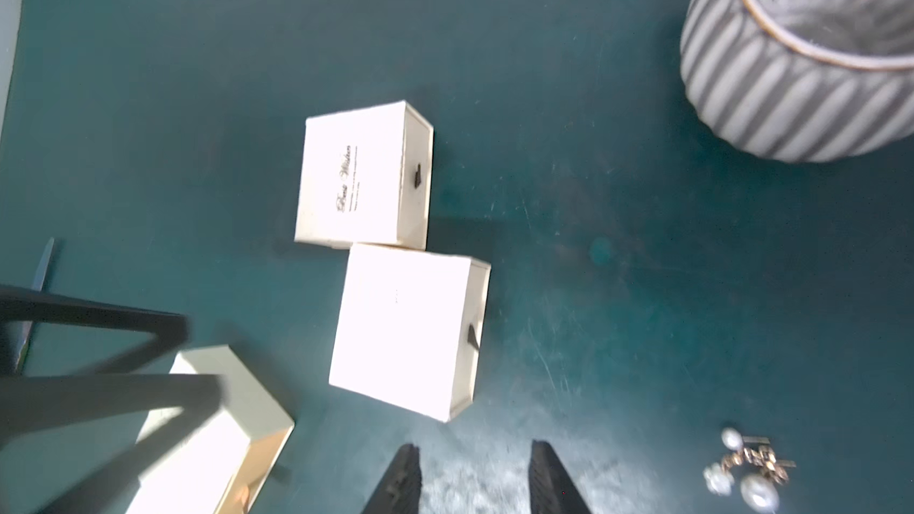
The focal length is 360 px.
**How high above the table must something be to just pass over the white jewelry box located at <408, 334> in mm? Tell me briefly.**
It reaches 38 mm.

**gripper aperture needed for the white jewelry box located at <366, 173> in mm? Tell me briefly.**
85 mm wide.

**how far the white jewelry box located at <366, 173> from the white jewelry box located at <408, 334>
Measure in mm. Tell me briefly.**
Estimated: 96 mm.

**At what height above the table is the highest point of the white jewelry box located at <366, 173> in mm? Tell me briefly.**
Its top is 39 mm up.

